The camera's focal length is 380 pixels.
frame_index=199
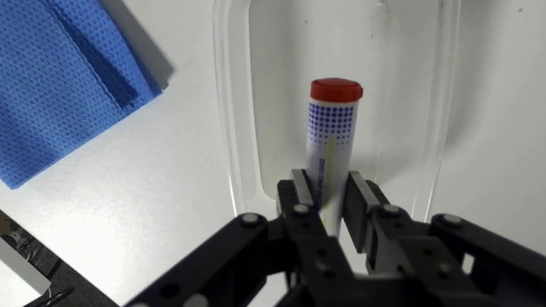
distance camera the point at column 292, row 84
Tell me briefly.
Roughly 0.238 metres from the viewpoint.

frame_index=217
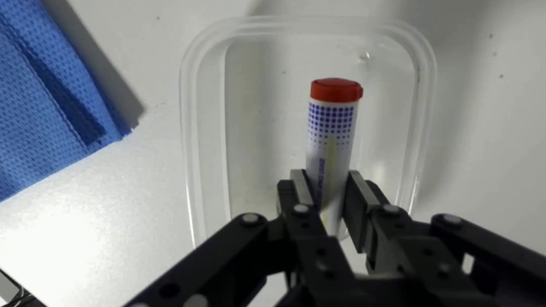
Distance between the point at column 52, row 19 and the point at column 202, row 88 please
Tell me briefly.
I get 0.084 metres.

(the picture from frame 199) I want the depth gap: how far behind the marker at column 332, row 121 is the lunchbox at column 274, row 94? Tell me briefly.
My estimate is 0.093 metres.

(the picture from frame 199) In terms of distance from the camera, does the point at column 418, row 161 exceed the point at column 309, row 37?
Yes

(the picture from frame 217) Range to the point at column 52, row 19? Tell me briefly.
It's roughly 0.194 metres from the lens.

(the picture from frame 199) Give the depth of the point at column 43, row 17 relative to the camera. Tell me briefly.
Its depth is about 0.211 metres.

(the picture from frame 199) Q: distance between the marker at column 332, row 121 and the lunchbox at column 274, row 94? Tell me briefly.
I'd say 0.099 metres.

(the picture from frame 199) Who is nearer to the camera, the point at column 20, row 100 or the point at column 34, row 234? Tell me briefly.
It looks like the point at column 20, row 100 is nearer.

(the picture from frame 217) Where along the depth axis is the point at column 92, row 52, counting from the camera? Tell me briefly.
Roughly 0.207 metres.

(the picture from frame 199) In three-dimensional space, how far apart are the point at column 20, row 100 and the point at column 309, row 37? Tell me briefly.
About 0.183 metres apart.

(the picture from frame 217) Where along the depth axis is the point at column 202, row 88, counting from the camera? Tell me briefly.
It's roughly 0.217 metres from the lens.

